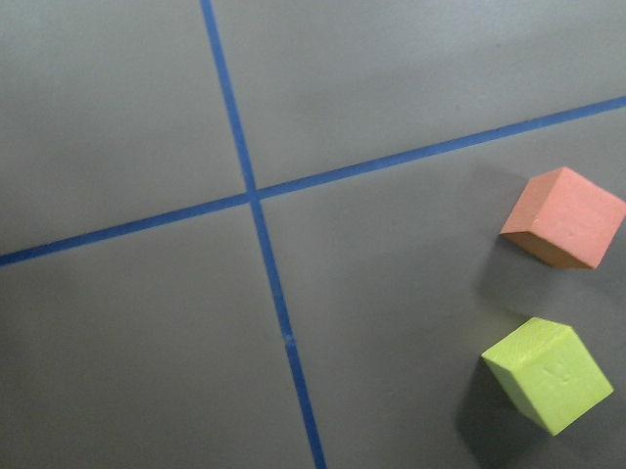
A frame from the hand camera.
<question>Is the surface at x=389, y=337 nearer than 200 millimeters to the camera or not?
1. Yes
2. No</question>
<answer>2</answer>
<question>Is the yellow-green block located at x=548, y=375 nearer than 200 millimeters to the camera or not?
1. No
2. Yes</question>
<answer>1</answer>
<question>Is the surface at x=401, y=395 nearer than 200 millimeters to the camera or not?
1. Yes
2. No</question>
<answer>2</answer>
